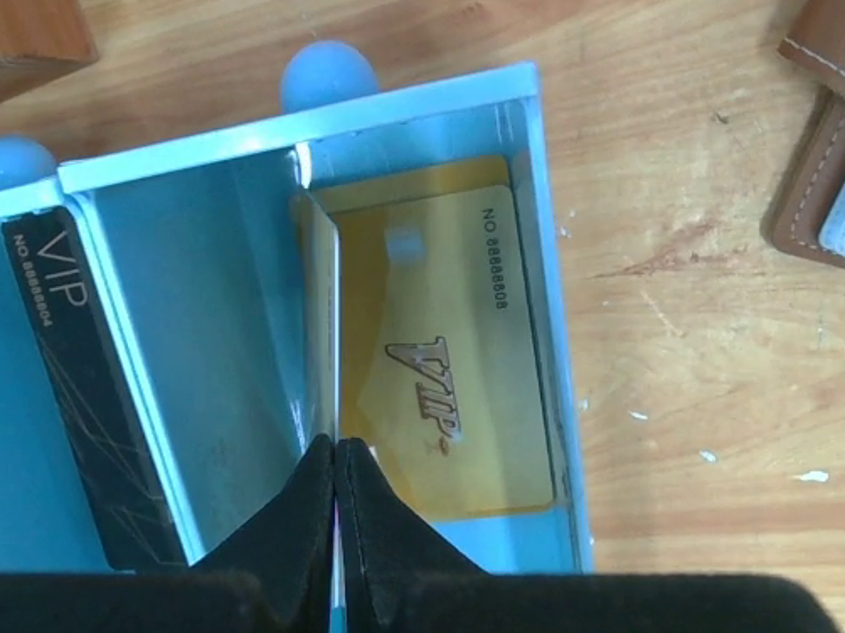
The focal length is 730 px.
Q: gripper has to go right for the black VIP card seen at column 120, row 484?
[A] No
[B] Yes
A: [A] No
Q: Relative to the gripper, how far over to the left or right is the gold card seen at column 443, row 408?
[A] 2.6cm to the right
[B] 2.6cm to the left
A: [A] 2.6cm to the right
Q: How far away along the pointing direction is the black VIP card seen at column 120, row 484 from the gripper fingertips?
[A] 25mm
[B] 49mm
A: [A] 25mm
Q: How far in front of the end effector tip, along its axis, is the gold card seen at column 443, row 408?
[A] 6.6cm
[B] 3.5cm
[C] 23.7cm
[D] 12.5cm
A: [B] 3.5cm
